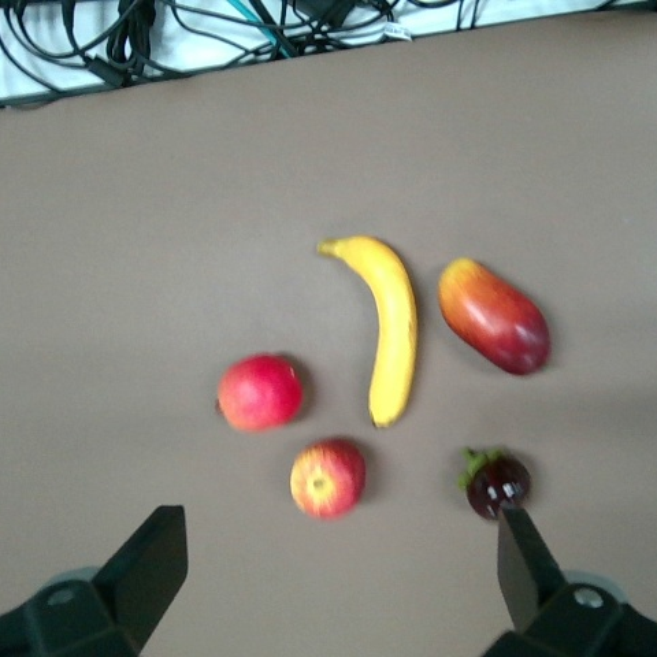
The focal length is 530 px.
How far should the all-red round fruit near x=259, y=389 move left/right, up/down and forward/back, in the camera's frame, to reach where the banana near x=366, y=253 is?
Answer:
Right by 3.9 inches; up by 4.9 inches; forward by 0.1 inches
In terms of width, is the all-red round fruit near x=259, y=389 smaller than 4 inches? Answer yes or no.
Answer:
Yes
